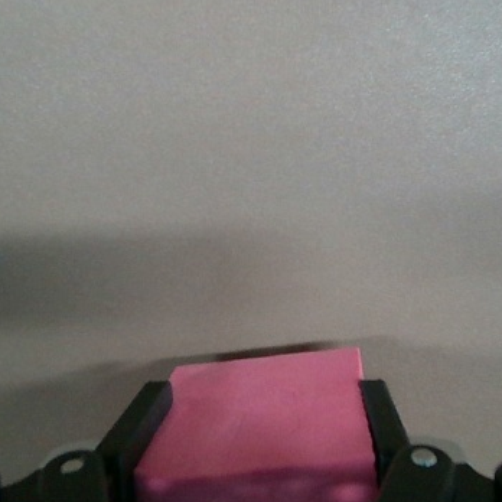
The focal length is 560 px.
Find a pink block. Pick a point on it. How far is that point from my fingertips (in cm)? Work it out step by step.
Where the fingertips would meet: at (265, 401), depth ≈ 16.4 cm
Pink block: at (258, 456), depth ≈ 12.2 cm
Forward = object depth - fingertip depth = 12.2 - 16.4 = -4.2 cm
Right of the fingertips ≈ 0.1 cm
Down from the fingertips ≈ -0.3 cm
Distance = √(forward² + right² + down²) = √((-4.2)² + 0.1² + (-0.3)²) = 4.2 cm
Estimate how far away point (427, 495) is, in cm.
10.0
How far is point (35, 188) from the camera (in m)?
0.190
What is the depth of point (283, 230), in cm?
19.3
